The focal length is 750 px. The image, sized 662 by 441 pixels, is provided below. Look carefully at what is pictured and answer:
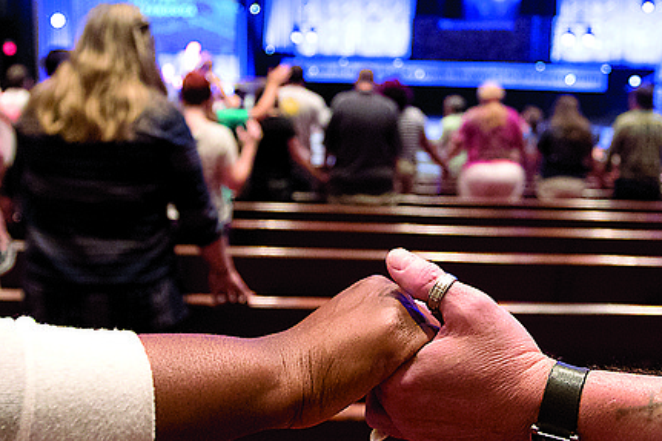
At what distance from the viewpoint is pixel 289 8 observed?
1261 cm

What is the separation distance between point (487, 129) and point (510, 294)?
2.20 meters

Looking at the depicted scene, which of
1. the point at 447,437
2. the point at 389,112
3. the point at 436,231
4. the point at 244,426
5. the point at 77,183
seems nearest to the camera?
the point at 244,426

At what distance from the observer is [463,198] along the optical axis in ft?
17.3

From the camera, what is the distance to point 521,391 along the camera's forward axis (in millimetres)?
1059

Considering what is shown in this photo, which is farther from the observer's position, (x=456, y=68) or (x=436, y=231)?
(x=456, y=68)

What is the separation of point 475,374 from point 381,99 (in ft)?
12.2

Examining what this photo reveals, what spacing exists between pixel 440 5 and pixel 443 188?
226 inches

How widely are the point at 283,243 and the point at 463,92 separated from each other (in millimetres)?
9108

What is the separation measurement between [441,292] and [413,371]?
13 cm

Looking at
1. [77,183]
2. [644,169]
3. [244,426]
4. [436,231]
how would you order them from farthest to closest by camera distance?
[644,169]
[436,231]
[77,183]
[244,426]

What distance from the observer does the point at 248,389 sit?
3.07 feet

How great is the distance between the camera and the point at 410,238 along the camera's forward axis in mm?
3713

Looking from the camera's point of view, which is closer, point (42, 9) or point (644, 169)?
point (644, 169)

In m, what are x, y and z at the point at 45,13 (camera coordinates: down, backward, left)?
(-3.39, -12.73, 4.65)

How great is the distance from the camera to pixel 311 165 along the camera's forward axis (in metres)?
5.32

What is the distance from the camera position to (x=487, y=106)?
16.8 feet

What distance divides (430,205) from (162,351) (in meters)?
4.20

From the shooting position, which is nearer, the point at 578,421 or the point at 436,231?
the point at 578,421

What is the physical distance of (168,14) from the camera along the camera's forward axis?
1225 cm

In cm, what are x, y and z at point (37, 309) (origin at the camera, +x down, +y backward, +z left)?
(22, -192, 72)

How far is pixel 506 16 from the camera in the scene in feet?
38.7

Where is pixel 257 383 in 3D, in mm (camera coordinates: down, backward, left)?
(204, -953, 91)
